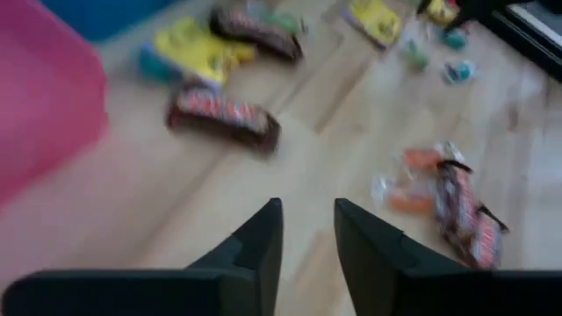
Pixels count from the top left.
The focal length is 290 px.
Give the 3D distance separating pixel (483,266) and the dark bar at (224,116). Answer: Around 10.1 in, point to point.
Give the 3D distance separating pixel (276,153) and pixel (330,280). Answer: Around 4.5 in, point to point.
Give the 3D distance separating pixel (33,204) and pixel (380,291). Answer: Around 8.4 in, point to point.
Give the 3D distance separating pixel (443,39) and pixel (122,277). Answer: Around 20.5 in, point to point.
Okay, pixel (276,153) versus pixel (380,291): which one's closer to the camera? Answer: Pixel (380,291) is nearer.
Which lies at the greater depth: pixel (443,39) or pixel (33,204)? Answer: Pixel (443,39), I'd say.
